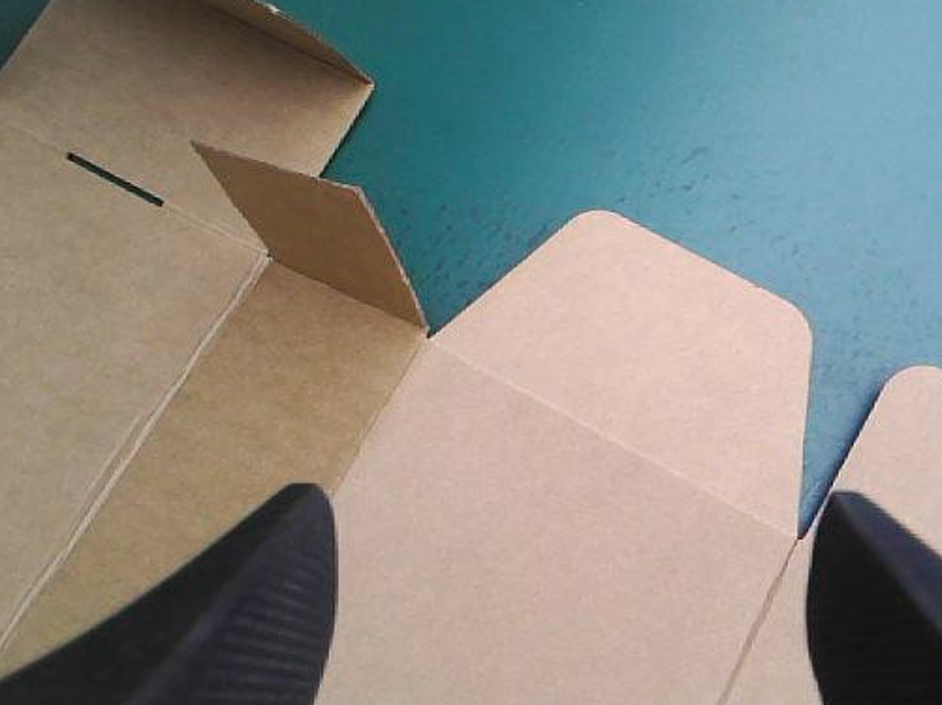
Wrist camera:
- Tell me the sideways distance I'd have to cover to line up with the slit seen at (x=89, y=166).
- 0.243 m left.
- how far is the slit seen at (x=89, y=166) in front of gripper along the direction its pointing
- 0.367 m.
